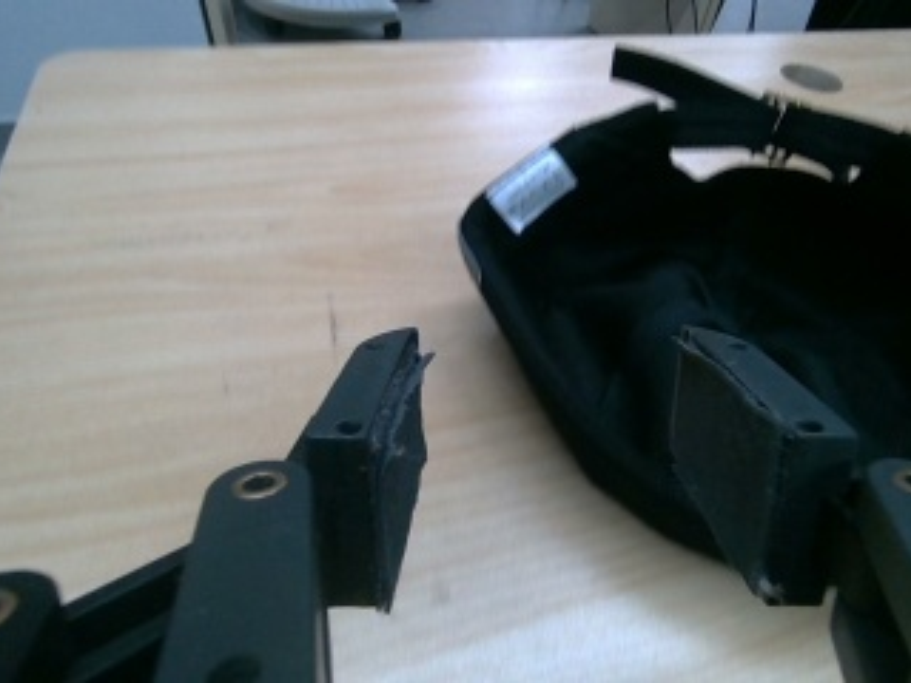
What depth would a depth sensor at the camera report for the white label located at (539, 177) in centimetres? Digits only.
23.3
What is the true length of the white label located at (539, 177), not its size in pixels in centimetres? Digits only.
3.2
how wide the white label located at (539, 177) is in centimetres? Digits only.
1.9
